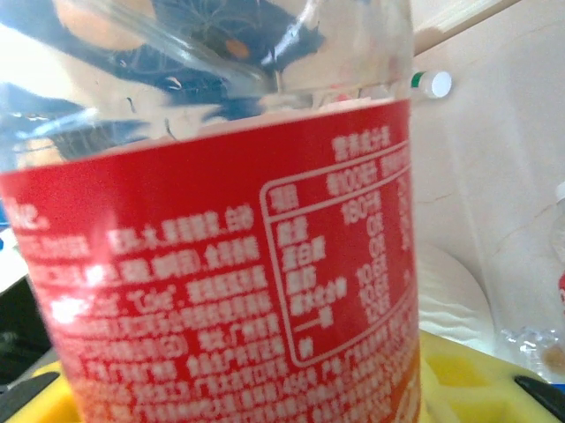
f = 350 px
1. Compared with point column 479, row 97, is point column 492, row 386 closer to the camera? Write 1 for yes and 0 for no.
1
2. Distance of point column 429, row 73 from the lens?
around 52.7 cm
3. Does point column 509, row 248 lie farther from the camera than point column 505, row 79? Write 1 for yes and 0 for no.
0
4. What's the distance from my viewpoint to point column 487, row 272?
around 40.2 cm
